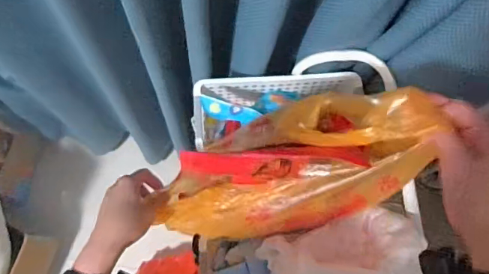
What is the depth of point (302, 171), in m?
0.444
